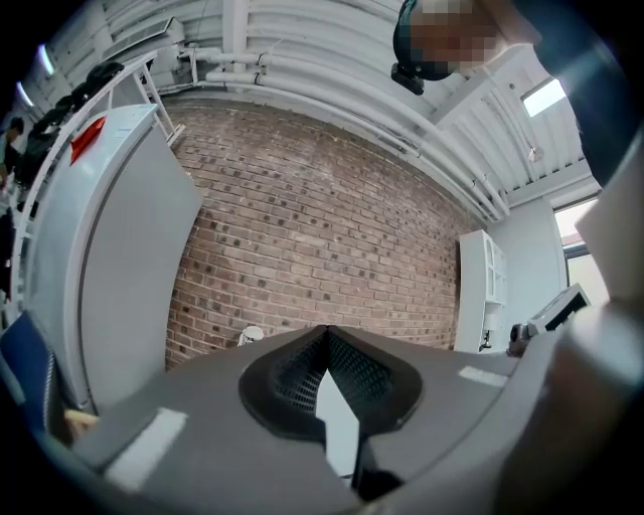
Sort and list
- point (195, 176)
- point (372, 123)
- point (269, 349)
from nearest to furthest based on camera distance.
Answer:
point (269, 349) → point (195, 176) → point (372, 123)

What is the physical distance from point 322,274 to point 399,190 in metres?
0.945

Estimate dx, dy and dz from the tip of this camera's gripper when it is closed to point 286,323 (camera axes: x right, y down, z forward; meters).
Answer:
(-0.197, 0.296, 0.613)

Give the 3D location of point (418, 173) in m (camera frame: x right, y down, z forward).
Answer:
(0.939, -0.810, 1.269)

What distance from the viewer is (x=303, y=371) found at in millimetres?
75

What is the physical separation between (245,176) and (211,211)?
280mm

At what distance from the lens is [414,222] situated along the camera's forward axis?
3.623 ft

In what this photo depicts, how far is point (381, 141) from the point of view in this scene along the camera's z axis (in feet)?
3.802

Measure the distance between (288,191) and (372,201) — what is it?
1.889 ft

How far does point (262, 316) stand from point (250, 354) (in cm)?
72.9

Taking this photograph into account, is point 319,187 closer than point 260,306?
No

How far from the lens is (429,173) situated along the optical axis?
4.267 feet

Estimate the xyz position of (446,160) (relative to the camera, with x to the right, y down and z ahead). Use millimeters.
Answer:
(1137, -878, 1050)

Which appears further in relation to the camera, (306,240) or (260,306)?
(306,240)

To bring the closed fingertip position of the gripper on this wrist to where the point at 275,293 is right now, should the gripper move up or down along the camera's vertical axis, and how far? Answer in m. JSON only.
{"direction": "down", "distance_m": 0.140}

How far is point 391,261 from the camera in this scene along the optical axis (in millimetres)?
972

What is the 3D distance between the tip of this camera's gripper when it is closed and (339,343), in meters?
0.021

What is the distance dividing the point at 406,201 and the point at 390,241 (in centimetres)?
42.2

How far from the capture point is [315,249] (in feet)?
2.726

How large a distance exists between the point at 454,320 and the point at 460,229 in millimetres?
979

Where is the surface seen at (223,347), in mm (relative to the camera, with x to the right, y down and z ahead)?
(-495, 462, 608)

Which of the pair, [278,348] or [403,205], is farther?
[403,205]

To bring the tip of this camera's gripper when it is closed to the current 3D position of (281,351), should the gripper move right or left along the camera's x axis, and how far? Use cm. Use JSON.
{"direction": "left", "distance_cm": 3.0}

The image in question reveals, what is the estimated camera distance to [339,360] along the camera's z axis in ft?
0.289

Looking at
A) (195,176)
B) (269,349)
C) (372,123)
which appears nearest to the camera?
(269,349)

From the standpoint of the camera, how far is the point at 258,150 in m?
0.826

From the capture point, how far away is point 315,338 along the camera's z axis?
0.295 feet
